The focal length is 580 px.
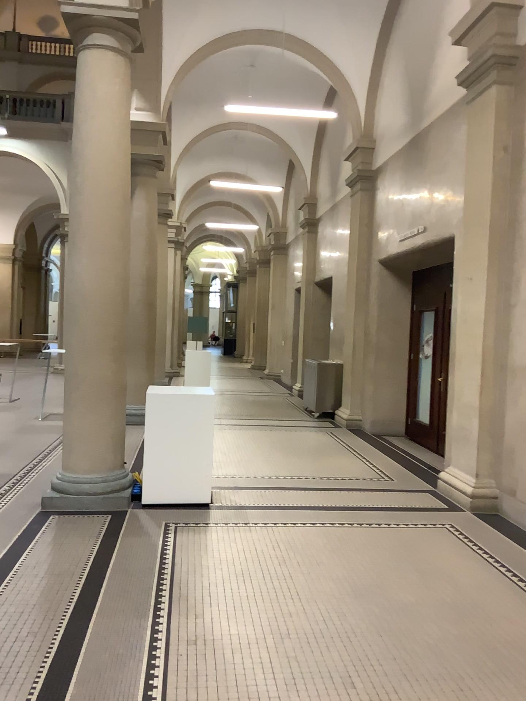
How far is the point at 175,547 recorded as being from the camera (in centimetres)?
410

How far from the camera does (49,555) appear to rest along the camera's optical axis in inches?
153

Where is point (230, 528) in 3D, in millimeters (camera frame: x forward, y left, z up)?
(4527, 247, -1441)

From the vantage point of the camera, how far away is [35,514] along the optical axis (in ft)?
15.1

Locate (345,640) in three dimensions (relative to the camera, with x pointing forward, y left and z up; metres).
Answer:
(3.00, -0.43, -1.53)

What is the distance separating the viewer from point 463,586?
3730mm

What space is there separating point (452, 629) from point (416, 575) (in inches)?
27.1

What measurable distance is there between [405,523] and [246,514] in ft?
4.36

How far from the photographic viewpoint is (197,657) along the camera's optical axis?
280cm

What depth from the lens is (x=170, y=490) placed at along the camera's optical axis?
4824mm

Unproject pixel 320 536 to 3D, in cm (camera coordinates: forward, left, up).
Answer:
(447, -45, -148)

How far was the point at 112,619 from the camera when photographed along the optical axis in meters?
3.11

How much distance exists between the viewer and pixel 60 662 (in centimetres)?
270

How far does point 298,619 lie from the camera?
10.5 feet
